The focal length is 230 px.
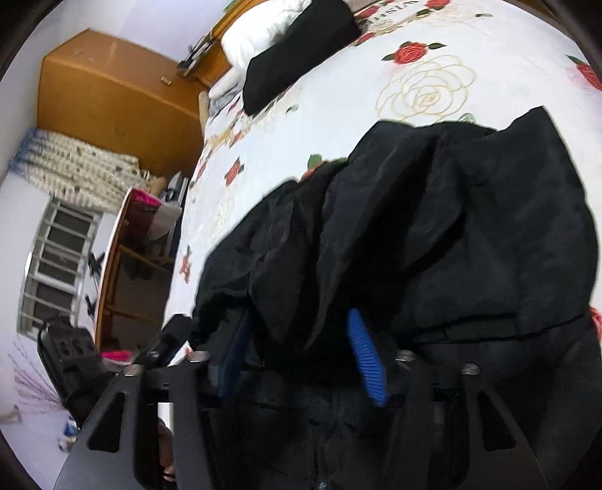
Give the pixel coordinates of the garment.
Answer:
(451,233)

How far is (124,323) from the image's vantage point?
1088 mm

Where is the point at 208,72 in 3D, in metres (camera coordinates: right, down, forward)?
(-0.650, -1.286, 1.174)

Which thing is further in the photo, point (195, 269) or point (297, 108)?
point (195, 269)

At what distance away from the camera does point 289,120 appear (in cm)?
51.4

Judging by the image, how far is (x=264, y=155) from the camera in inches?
21.17

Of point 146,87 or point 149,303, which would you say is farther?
point 149,303

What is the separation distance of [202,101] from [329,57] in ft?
3.470

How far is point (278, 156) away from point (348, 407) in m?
0.480

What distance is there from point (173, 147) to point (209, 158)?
667mm

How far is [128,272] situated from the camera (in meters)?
1.311

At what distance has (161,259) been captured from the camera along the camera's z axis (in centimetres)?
119.7

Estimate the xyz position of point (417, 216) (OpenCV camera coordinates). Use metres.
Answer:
(0.070, -0.022, 0.123)

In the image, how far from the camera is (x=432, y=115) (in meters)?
0.239

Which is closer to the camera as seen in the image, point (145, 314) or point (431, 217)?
point (431, 217)

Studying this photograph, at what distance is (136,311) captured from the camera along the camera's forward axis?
3.911 feet

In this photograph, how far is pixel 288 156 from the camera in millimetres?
455

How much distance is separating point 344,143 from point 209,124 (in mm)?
1194
